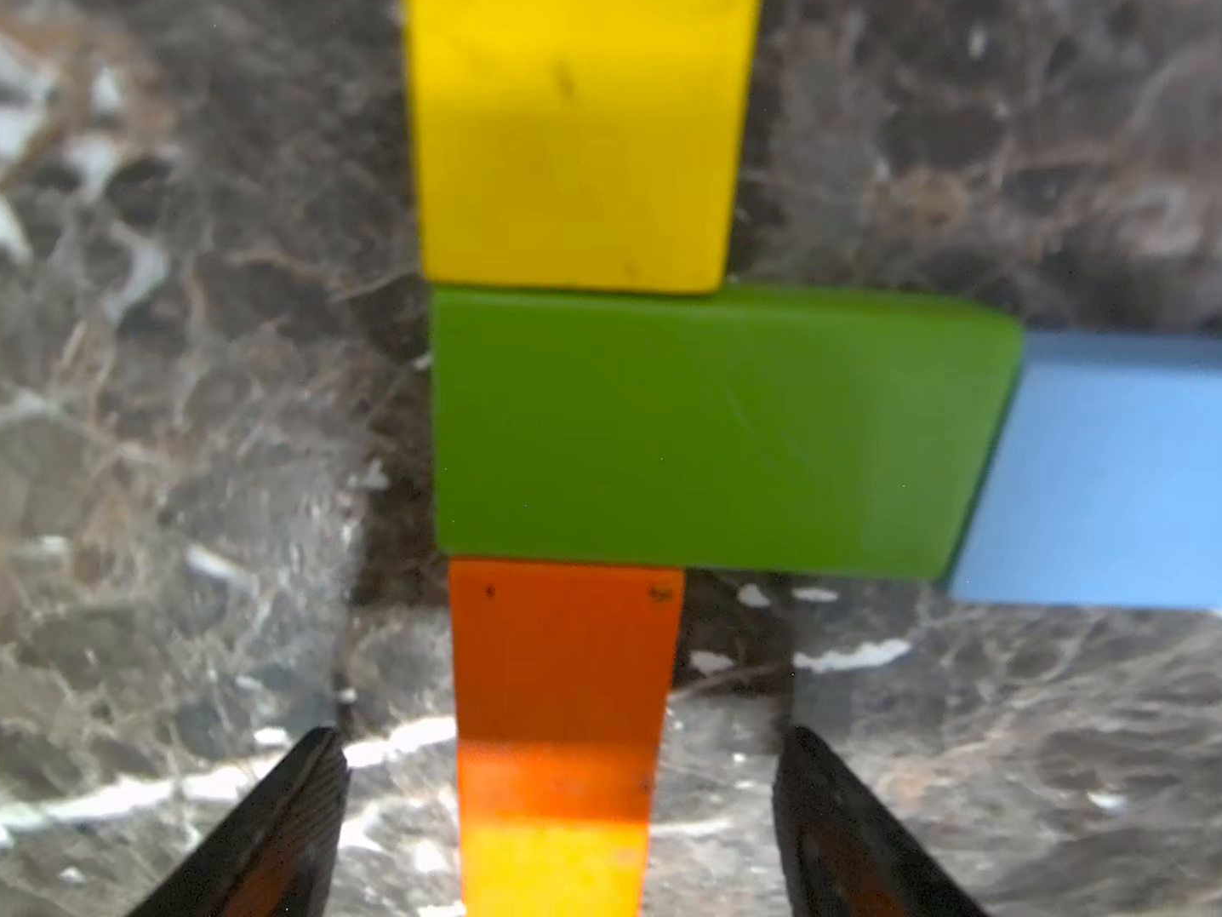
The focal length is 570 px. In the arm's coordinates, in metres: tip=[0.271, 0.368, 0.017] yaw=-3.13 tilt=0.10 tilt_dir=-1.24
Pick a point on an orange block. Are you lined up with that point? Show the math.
Orange block: pixel (565, 673)
Spot straight below the gripper: (559, 744)
Offset right in the picture ≈ 0.001 m
Offset up in the picture ≈ 0.027 m
Picture right, in the arm's axes = (cos(yaw), sin(yaw)) = (cos(-3.13), sin(-3.13)) = (-1.000, -0.012)
Picture up, in the arm's axes = (-sin(yaw), cos(yaw)) = (0.012, -1.000)
Move = offset right · picture right + offset up · picture up = 0.001 · (-1.000, -0.012) + 0.027 · (0.012, -1.000) = (-0.001, -0.027) m
Goal = tip + move = (0.271, 0.368) + (-0.001, -0.027) = (0.270, 0.341) m
Distance to move = √((-0.001)² + (-0.027)²) = 0.027 m
Lined up (within 0.02 m)? 0.027 ≥ 0.02, so no
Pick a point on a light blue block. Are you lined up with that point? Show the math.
Light blue block: pixel (1179, 469)
Spot straight below the gripper: (559, 744)
Offset right in the picture ≈ 0.067 m
Offset up in the picture ≈ 0.055 m
Picture right, in the arm's axes = (cos(yaw), sin(yaw)) = (cos(-3.13), sin(-3.13)) = (-1.000, -0.012)
Picture up, in the arm's axes = (-sin(yaw), cos(yaw)) = (0.012, -1.000)
Move = offset right · picture right + offset up · picture up = 0.067 · (-1.000, -0.012) + 0.055 · (0.012, -1.000) = (-0.066, -0.056) m
Goal = tip + move = (0.271, 0.368) + (-0.066, -0.056) = (0.205, 0.312) m
Distance to move = √((-0.066)² + (-0.056)²) = 0.087 m
Lined up (within 0.02 m)? 0.087 ≥ 0.02, so no
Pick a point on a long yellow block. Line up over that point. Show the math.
Long yellow block: pixel (579, 89)
Spot straight below the gripper: (559, 744)
Offset right in the picture ≈ 0.002 m
Offset up in the picture ≈ 0.089 m
Picture right, in the arm's axes = (cos(yaw), sin(yaw)) = (cos(-3.13), sin(-3.13)) = (-1.000, -0.012)
Picture up, in the arm's axes = (-sin(yaw), cos(yaw)) = (0.012, -1.000)
Move = offset right · picture right + offset up · picture up = 0.002 · (-1.000, -0.012) + 0.089 · (0.012, -1.000) = (-0.001, -0.089) m
Goal = tip + move = (0.271, 0.368) + (-0.001, -0.089) = (0.270, 0.279) m
Distance to move = √((-0.001)² + (-0.089)²) = 0.089 m
Lined up already (within 0.02 m)? 0.089 ≥ 0.02, so no
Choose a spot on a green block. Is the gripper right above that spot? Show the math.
Green block: pixel (708, 433)
Spot straight below the gripper: (559, 744)
Offset right in the picture ≈ 0.016 m
Offset up in the picture ≈ 0.059 m
Picture right, in the arm's axes = (cos(yaw), sin(yaw)) = (cos(-3.13), sin(-3.13)) = (-1.000, -0.012)
Picture up, in the arm's axes = (-sin(yaw), cos(yaw)) = (0.012, -1.000)
Move = offset right · picture right + offset up · picture up = 0.016 · (-1.000, -0.012) + 0.059 · (0.012, -1.000) = (-0.015, -0.059) m
Goal = tip + move = (0.271, 0.368) + (-0.015, -0.059) = (0.256, 0.309) m
Distance to move = √((-0.015)² + (-0.059)²) = 0.061 m
Lined up (within 0.02 m)? 0.061 ≥ 0.02, so no
